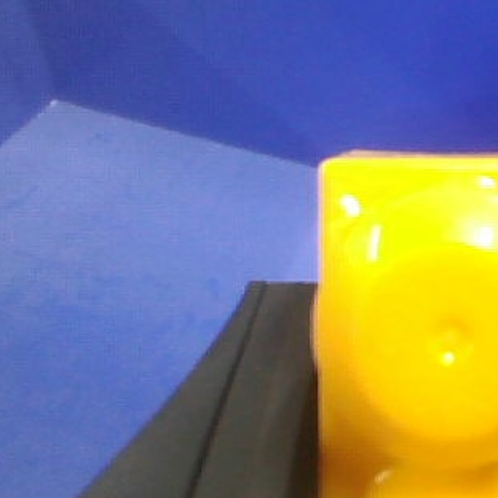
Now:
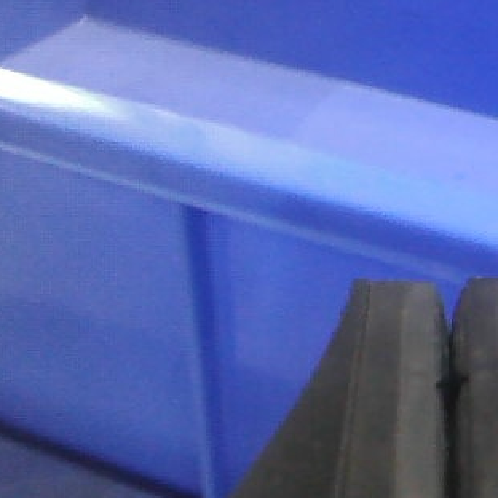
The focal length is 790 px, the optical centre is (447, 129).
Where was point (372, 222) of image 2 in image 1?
out of view
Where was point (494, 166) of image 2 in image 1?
out of view
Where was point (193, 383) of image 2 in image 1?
out of view
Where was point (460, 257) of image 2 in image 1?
out of view
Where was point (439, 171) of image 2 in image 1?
hidden
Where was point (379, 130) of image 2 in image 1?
hidden
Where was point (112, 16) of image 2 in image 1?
[87, 103]
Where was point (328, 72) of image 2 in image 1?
hidden
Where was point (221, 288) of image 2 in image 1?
out of view
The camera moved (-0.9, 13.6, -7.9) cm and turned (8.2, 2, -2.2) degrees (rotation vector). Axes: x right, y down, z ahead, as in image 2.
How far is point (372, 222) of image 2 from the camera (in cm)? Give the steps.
Same point in image 1: out of view, so can't triangulate
Estimated depth ≈ 18.4 cm
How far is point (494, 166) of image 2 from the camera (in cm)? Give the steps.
Same point in image 1: out of view, so can't triangulate
Estimated depth ≈ 49.8 cm
